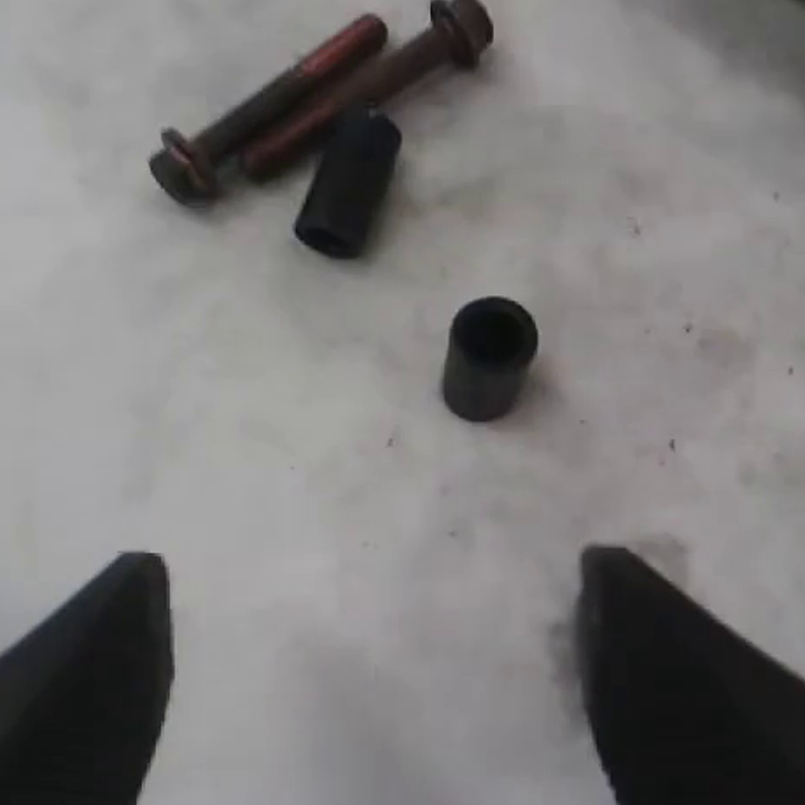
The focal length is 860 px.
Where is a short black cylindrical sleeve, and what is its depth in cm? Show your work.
Position in the image: (492, 356)
Edge pixels: (447, 352), (528, 366)
Size in pixels = sqrt((528 - 447)^2 + (366 - 352)^2) = 82 px
Physical size ≈ 1.7 cm
Distance from the camera = focal length * physical size / size in pixels = 860 * 1.7 / 82 = 17.8 cm
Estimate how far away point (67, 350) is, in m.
0.215
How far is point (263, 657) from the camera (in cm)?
18.7
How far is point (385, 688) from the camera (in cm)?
18.4
